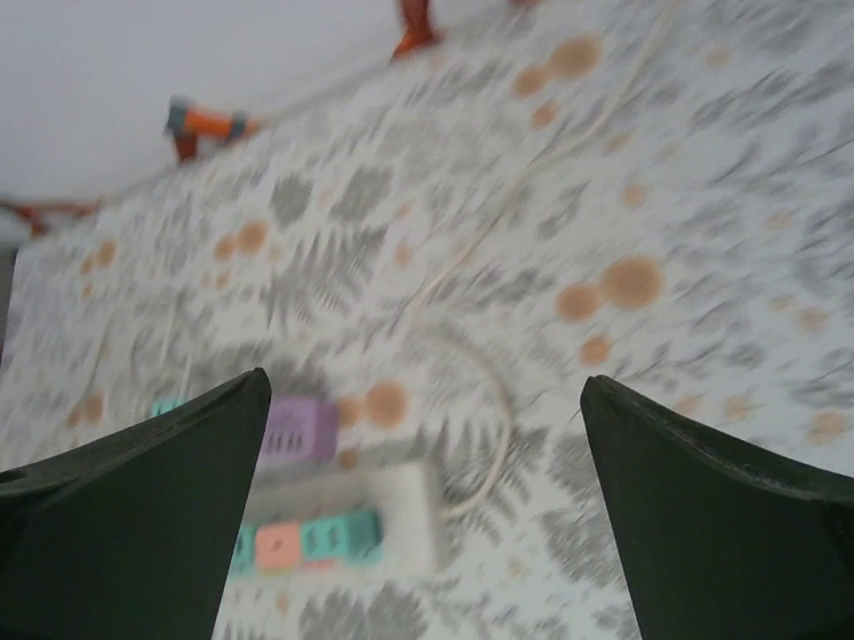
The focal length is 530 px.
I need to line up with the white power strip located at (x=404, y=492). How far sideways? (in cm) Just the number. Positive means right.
-1.7
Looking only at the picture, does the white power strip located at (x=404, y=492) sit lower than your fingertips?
yes
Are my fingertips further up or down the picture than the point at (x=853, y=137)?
down
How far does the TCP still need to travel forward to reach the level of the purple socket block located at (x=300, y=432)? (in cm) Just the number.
12.7
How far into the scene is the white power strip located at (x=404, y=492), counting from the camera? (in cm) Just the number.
38.5
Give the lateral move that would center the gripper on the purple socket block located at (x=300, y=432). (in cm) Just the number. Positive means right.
-10.6
